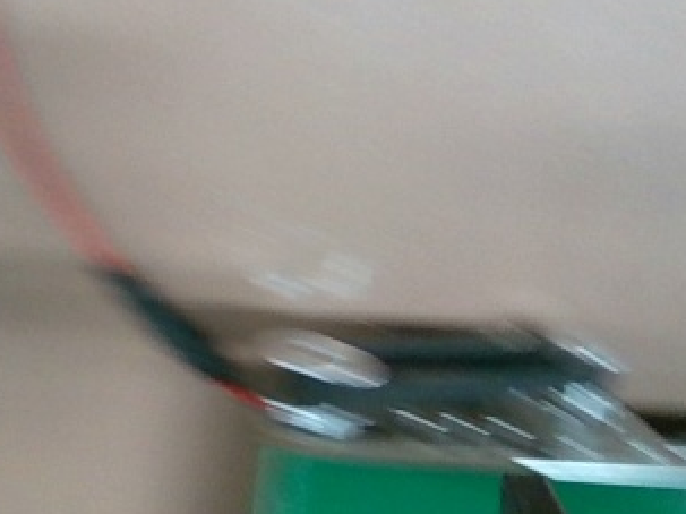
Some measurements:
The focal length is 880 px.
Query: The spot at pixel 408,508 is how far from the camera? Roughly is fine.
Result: About 28 centimetres.
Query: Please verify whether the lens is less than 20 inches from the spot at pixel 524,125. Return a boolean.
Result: True
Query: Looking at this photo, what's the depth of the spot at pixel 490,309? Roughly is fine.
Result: About 34 centimetres.
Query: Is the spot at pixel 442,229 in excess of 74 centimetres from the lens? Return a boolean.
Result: False
